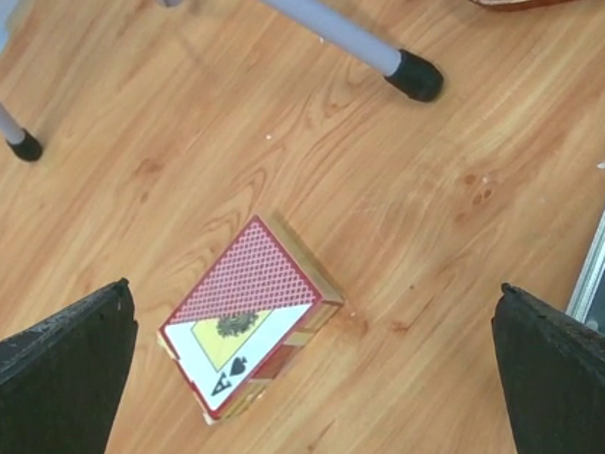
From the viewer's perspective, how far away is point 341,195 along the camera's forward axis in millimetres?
334

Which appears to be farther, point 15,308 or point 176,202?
point 15,308

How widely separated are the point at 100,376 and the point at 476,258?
20.1 centimetres

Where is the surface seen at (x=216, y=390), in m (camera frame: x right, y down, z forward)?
(-0.044, 0.085, 0.327)

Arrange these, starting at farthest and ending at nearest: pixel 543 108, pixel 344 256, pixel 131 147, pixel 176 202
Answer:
1. pixel 131 147
2. pixel 176 202
3. pixel 344 256
4. pixel 543 108

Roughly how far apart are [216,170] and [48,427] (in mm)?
294

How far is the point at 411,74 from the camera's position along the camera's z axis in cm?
30.0

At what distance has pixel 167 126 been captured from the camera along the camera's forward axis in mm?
419

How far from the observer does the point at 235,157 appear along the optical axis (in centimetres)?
38.0

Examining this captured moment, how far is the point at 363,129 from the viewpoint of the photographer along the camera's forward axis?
334mm

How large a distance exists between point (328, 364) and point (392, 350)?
0.04m

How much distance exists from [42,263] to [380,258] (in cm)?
27.4

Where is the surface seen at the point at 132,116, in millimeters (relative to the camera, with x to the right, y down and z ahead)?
(-118, -77, 441)

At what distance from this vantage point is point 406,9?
33.5cm

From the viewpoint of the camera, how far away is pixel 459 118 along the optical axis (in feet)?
1.00

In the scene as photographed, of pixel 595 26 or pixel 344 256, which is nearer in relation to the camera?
pixel 595 26

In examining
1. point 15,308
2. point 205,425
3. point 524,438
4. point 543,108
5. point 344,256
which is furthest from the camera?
point 15,308

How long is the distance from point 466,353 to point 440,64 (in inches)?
5.68

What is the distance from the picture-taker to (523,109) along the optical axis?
0.945 ft

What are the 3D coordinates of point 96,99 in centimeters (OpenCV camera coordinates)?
(-15.2, -9.5, 46.8)

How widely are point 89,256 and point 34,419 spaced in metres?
0.36

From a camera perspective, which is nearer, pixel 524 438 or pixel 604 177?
pixel 524 438

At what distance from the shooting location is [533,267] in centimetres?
27.2
